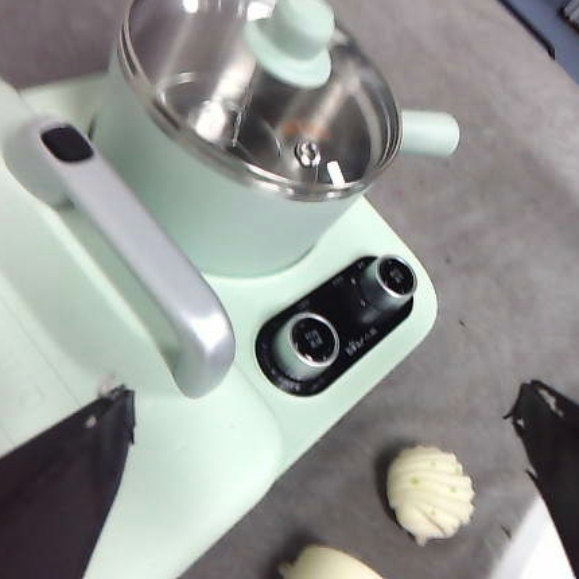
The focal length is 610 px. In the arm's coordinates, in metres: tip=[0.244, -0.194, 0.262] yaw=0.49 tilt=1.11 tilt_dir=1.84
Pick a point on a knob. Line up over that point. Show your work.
Knob: pixel (307, 339)
Spot straight below the gripper: below the picture
Gap right in the picture: about 0.058 m
Gap up in the picture: about 0.123 m
Picture right, in the arm's axes = (cos(yaw), sin(yaw)) = (cos(0.49), sin(0.49)) = (0.882, 0.471)
Picture up, in the arm's axes = (-sin(yaw), cos(yaw)) = (-0.471, 0.882)
Move = gap right * picture right + gap up * picture up = 0.058 * (0.882, 0.471) + 0.123 * (-0.471, 0.882) = (-0.007, 0.136) m
New position = tip + move = (0.244, -0.194) + (-0.007, 0.136) = (0.237, -0.058) m
Distance to move = sqrt((-0.007)^2 + 0.136^2) = 0.136 m
Lined up already (within 0.02 m)? 0.136 >= 0.02, so no
